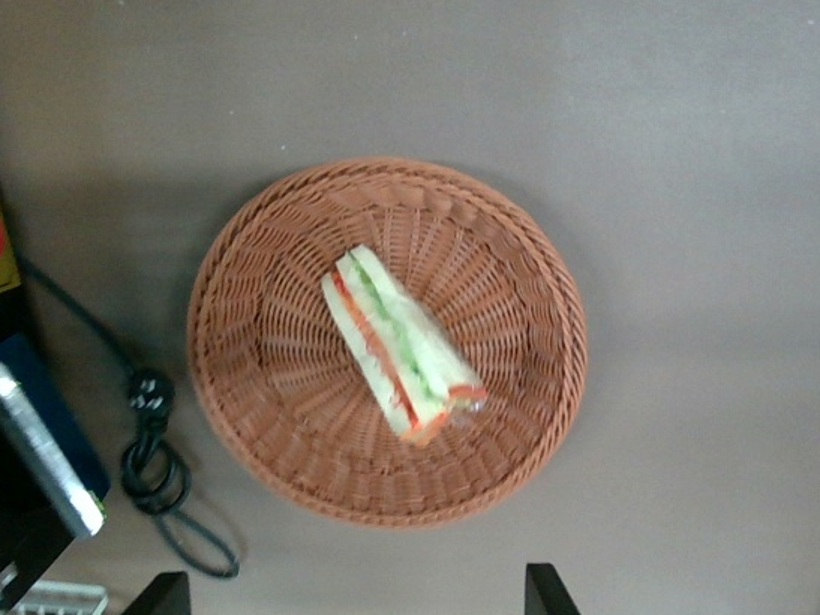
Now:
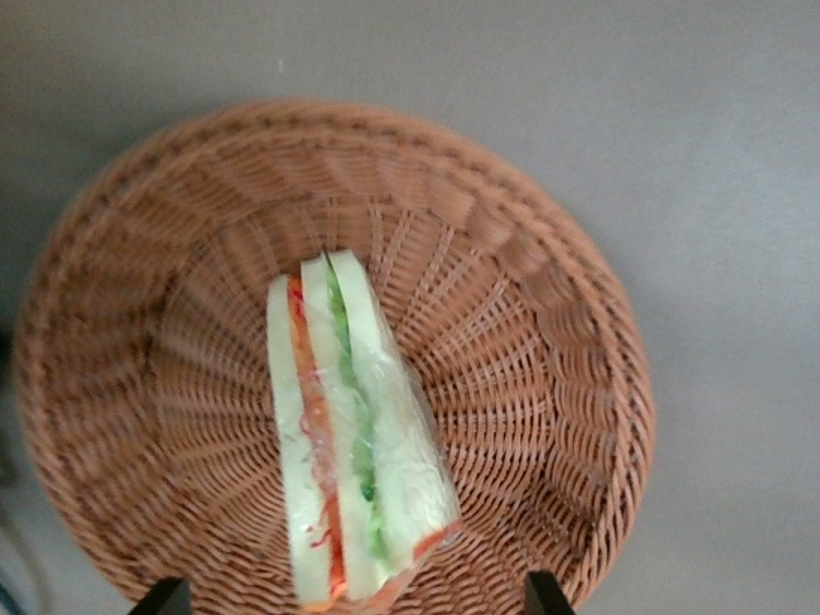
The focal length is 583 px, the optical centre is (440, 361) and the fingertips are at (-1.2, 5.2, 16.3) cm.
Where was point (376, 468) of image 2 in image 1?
[415, 356]
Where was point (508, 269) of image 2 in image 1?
[461, 222]
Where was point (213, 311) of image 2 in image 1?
[291, 310]
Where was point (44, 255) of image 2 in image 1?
[193, 307]
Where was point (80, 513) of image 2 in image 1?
[255, 459]
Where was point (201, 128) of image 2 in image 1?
[259, 204]
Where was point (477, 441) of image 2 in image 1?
[479, 337]
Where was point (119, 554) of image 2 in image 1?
[285, 478]
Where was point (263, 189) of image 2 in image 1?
[299, 227]
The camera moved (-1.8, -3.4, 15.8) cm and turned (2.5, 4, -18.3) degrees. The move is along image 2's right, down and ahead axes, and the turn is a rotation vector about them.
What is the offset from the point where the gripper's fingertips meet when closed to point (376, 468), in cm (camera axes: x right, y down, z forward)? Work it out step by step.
In image 1: (415, 356)
Lens distortion: small
With the camera's turn undone = (415, 356) rotated by (-2.5, -4, 18.3) degrees = (374, 367)
Disparity in y = 367 − 468 = -101 px
Pixels from centre = 367 − 361 = 6 px
Depth = (focal length × move down − pixels from centre × move ahead) / disparity = (583 × (-3.4) − 6 × 15.8) / (-101) = (-1982.2 − 94.8) / (-101) = -2077 / (-101) = 20.6 cm
Right of the camera = (x − centre x) × depth / focal length = (376 − 440) × 20.6 / 583 = -2.3 cm
Down from the camera = (y − centre y) × depth / focal length = (468 − 361) × 20.6 / 583 = 3.8 cm
Offset = (right, down, depth) − fingertips = (-2.3, 3.8, 20.6) − (-1.2, 5.2, 16.3) = (-1.1, -1.4, 4.3) cm
Would closing now pinch that exact spot? no
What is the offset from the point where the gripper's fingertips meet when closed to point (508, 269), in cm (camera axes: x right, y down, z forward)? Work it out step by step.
In image 1: (461, 222)
Lens distortion: small
With the camera's turn undone = (461, 222) rotated by (-2.5, -4, 18.3) degrees = (459, 256)
Disparity in x = 459 − 508 = -49 px
Pixels from centre = 459 − 440 = 19 px
Depth = (focal length × move right − pixels from centre × move ahead) / disparity = (583 × (-1.8) − 19 × 15.8) / (-49) = (-1049.4 − 300.2) / (-49) = -1349.6 / (-49) = 27.5 cm
Right of the camera = (x − centre x) × depth / focal length = (508 − 440) × 27.5 / 583 = 3.2 cm
Down from the camera = (y − centre y) × depth / focal length = (269 − 361) × 27.5 / 583 = -4.3 cm
Offset = (right, down, depth) − fingertips = (3.2, -4.3, 27.5) − (-1.2, 5.2, 16.3) = (4.4, -9.5, 11.2) cm
Would closing now pinch that exact spot? no
